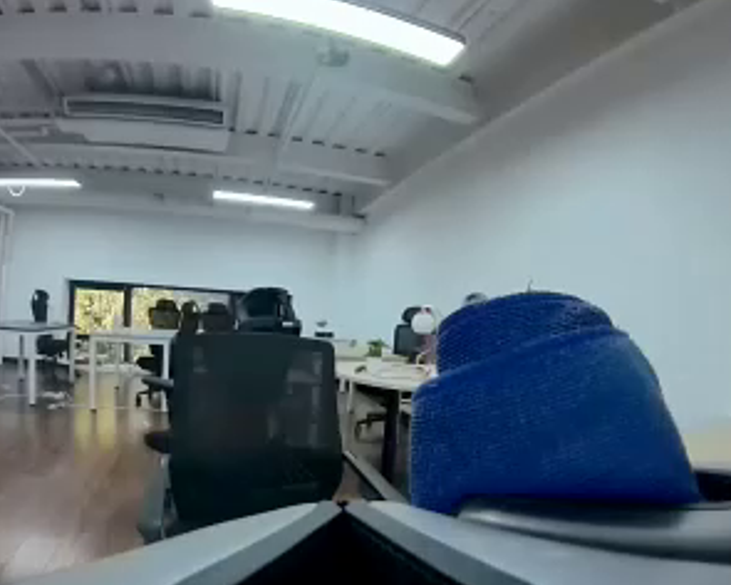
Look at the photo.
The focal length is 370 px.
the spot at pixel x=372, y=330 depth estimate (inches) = 189.9
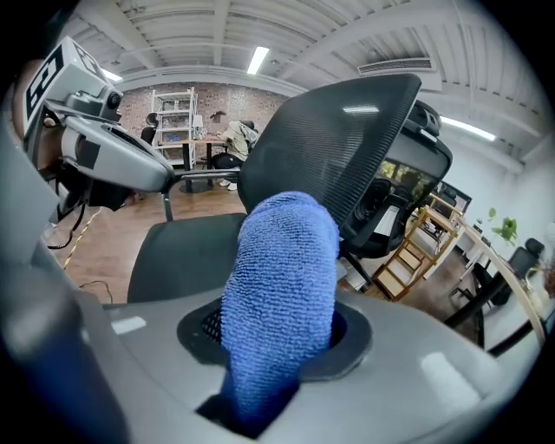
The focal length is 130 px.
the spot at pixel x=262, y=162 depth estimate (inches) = 15.5
